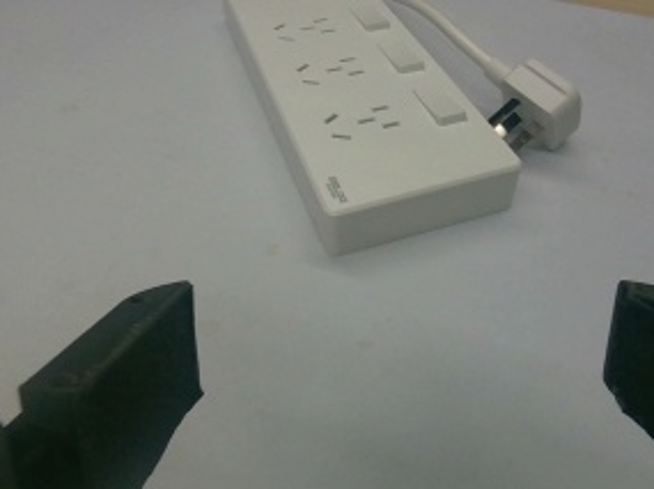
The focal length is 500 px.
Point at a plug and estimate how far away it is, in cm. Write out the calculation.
Pixel: (535, 120)
Edges: (533, 60), (533, 143)
Size in pixels = 143 - 60 = 83 px
True size: about 3.9 cm
Depth = focal length * true size / size in pixels = 500 * 3.9 / 83 = 23.5 cm
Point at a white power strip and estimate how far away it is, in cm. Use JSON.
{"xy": [405, 166], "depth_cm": 20.3}
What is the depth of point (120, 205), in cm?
22.3
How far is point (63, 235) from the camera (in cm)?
21.2
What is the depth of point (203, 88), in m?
0.281
